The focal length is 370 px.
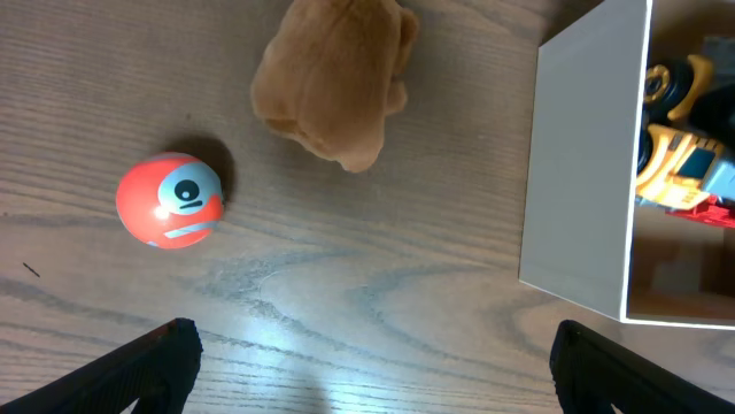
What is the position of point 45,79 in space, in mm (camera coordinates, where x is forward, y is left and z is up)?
(247, 219, 85)

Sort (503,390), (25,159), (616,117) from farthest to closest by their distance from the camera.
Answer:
1. (503,390)
2. (25,159)
3. (616,117)

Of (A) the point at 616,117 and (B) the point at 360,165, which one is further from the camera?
(B) the point at 360,165

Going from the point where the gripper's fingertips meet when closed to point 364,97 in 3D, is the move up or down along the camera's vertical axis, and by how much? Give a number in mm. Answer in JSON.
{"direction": "up", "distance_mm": 95}

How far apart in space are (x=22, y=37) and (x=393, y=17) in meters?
0.25

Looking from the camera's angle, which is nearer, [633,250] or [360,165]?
[360,165]

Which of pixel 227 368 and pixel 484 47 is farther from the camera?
pixel 484 47

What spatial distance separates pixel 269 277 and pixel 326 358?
7.4cm

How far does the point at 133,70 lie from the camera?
0.836 feet

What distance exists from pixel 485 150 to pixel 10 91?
33.2 cm

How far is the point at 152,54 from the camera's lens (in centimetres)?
25.6

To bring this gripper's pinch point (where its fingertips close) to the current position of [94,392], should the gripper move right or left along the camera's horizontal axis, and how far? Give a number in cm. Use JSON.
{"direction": "left", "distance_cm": 4.9}

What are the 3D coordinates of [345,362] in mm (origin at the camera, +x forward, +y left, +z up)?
(279, 20, -117)

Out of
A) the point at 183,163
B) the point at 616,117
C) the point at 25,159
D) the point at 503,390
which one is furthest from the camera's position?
the point at 503,390

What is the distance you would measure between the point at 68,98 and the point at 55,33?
4.3 cm

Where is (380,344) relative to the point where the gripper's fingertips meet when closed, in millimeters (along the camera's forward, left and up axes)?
(188, -7, -70)

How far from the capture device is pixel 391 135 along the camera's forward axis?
0.919ft

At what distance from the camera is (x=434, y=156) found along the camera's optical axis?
28.5cm

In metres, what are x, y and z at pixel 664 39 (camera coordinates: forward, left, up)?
(0.308, -0.244, 0.140)

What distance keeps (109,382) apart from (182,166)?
16.8cm

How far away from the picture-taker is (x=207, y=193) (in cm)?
22.1

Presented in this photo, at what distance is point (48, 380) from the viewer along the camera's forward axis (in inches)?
9.91

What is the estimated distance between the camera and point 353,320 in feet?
0.92

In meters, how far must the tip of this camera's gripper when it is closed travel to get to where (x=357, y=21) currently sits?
0.17

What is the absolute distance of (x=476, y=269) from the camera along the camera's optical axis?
0.29m

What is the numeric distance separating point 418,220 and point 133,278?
207 millimetres

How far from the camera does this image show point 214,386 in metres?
0.27
